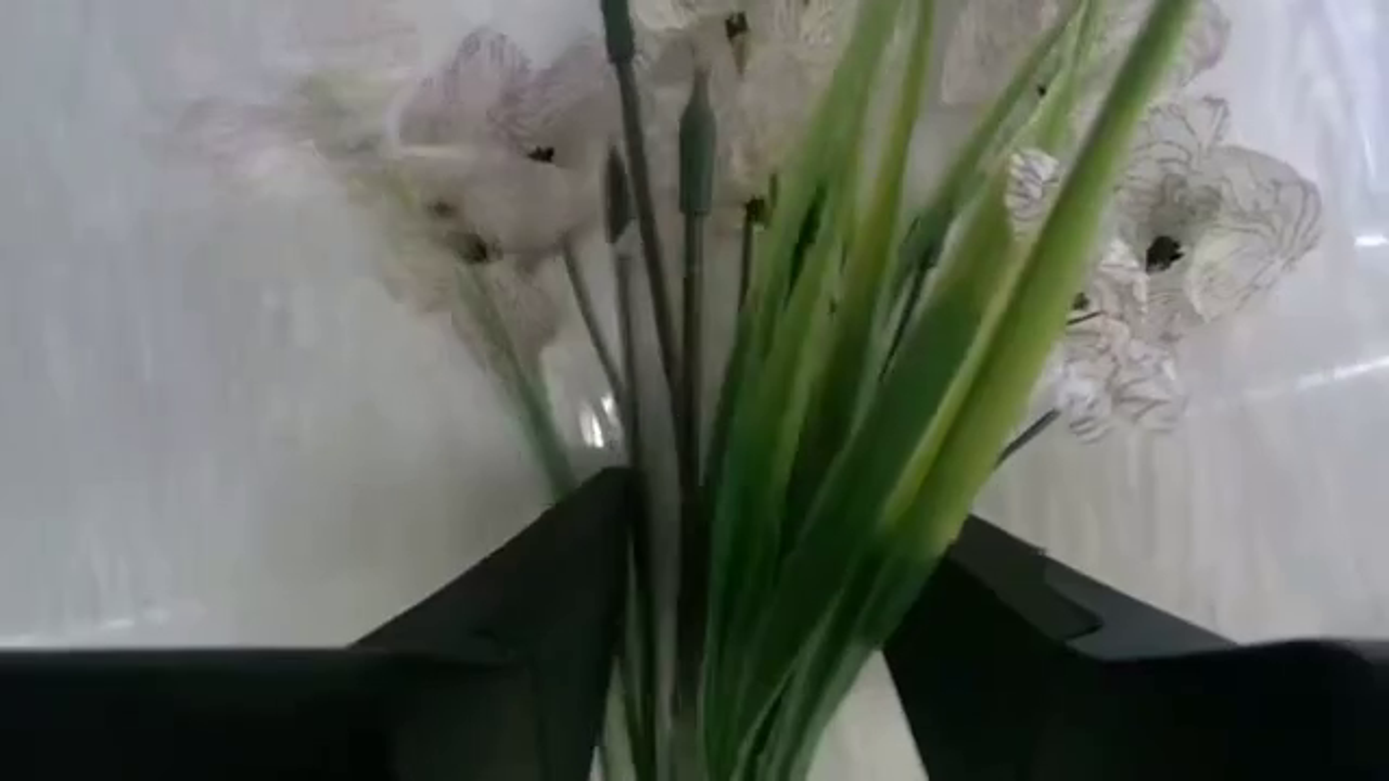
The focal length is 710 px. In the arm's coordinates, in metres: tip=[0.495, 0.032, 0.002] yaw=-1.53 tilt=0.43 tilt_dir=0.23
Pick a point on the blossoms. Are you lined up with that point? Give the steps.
Blossoms: pixel (489, 185)
Going straight down, the gripper lands at: (760, 502)
Error right in the image ≈ -0.043 m
Error up in the image ≈ 0.050 m
Image right, in the arm's axes = (cos(yaw), sin(yaw)) = (cos(-1.53), sin(-1.53)) = (0.041, -0.999)
Image up, in the arm's axes = (-sin(yaw), cos(yaw)) = (0.999, 0.041)
Move = error right * image right + error up * image up = -0.043 * (0.041, -0.999) + 0.050 * (0.999, 0.041) = (0.048, 0.045) m
Target = tip + move = (0.495, 0.032) + (0.048, 0.045) = (0.543, 0.077) m
Length of the move = sqrt(0.048^2 + 0.045^2) = 0.066 m
Lined up (within 0.02 m)? 0.066 >= 0.02, so no
